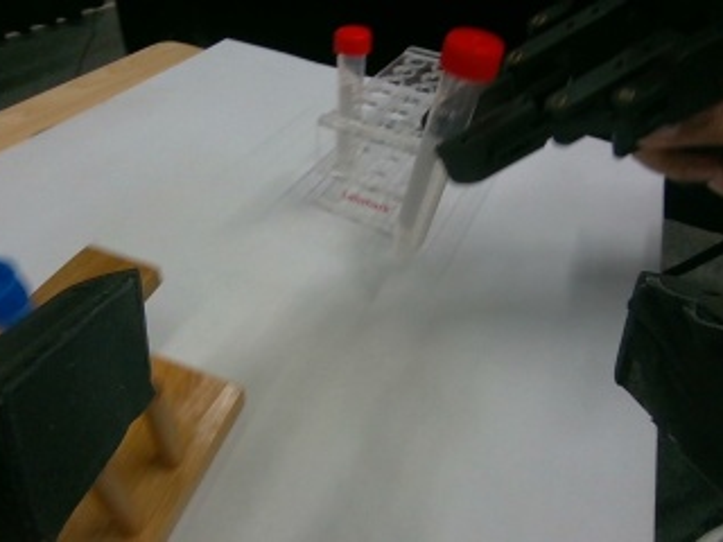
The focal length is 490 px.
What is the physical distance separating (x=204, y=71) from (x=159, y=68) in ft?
0.265

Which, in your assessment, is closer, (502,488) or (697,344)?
(697,344)

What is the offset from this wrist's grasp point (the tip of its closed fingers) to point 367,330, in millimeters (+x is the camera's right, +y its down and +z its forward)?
(-1, 29, 180)

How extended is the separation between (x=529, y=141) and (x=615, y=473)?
0.554 ft

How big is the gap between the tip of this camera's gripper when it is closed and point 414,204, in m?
0.118

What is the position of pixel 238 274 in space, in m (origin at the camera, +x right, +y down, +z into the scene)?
(-0.080, 0.002, 0.314)

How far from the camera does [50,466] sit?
6.0cm

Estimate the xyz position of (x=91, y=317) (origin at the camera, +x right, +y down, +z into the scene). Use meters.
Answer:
(-0.038, 0.007, 0.067)

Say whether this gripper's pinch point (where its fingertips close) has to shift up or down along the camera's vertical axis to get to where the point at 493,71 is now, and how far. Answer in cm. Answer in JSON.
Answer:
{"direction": "up", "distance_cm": 7.7}

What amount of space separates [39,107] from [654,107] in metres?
0.534

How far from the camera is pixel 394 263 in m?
0.338

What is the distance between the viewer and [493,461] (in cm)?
24.2

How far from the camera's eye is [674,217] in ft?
4.264

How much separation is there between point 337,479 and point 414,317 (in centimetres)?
11.2

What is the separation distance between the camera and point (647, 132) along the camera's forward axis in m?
0.179

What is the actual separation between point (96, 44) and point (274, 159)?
2069 millimetres

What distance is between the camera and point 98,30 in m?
2.086

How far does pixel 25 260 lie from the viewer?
30.1 cm

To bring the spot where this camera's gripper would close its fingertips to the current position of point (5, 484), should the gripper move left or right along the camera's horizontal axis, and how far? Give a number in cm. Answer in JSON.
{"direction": "left", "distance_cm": 4.6}

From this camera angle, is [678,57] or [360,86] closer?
[678,57]

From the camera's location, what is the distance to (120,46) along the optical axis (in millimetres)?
1961

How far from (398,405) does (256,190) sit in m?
0.208

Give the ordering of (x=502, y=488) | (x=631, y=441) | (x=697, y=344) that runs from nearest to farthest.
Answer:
(x=697, y=344) < (x=502, y=488) < (x=631, y=441)

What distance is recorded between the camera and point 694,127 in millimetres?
189

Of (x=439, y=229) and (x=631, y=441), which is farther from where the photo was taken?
(x=439, y=229)

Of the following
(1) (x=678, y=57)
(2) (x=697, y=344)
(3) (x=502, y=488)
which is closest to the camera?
(2) (x=697, y=344)

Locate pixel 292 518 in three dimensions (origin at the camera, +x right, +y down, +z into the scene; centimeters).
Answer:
(-3.0, 10.8, 21.2)
